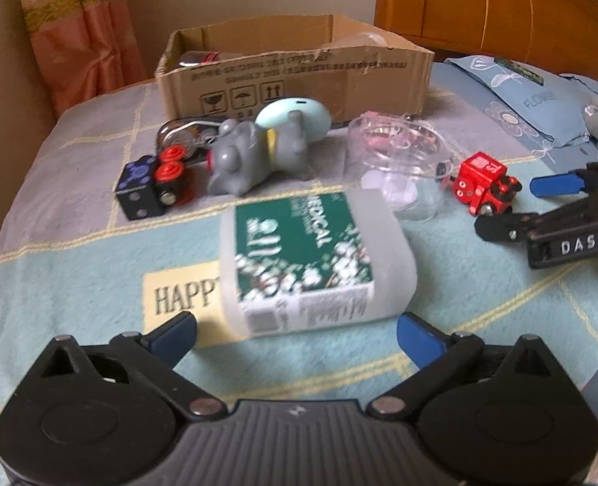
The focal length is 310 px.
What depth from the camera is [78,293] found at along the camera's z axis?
0.507 ft

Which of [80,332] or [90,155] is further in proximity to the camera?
[90,155]

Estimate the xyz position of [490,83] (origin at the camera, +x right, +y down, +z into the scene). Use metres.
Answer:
(0.507, -0.421, 0.626)

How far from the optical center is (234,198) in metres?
0.206

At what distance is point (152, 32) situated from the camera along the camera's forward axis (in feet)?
2.222

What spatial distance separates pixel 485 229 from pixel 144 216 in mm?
232

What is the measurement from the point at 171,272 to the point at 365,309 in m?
0.111

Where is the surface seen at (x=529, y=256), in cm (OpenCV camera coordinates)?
(11.8, 0.7, 12.7)

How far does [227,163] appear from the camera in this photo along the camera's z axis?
18.9 centimetres

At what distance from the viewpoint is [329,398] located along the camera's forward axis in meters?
0.126

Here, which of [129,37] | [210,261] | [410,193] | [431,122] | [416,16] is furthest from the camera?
[416,16]

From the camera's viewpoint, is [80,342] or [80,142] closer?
[80,342]

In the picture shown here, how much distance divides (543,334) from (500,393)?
0.132 meters

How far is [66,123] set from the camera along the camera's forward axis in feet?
0.994

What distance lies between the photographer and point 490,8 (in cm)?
63.1

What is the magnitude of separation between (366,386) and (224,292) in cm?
7.7

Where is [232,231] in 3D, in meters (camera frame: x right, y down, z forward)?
(-0.030, -0.005, 0.136)

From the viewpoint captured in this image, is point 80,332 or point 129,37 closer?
point 80,332

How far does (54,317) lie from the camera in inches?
5.57

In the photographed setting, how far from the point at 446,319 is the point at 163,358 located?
138 millimetres

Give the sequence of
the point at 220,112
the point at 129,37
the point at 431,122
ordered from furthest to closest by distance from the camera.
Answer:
the point at 129,37, the point at 431,122, the point at 220,112

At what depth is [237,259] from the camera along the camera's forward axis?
4.95 inches

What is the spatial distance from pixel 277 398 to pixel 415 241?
4.94 inches
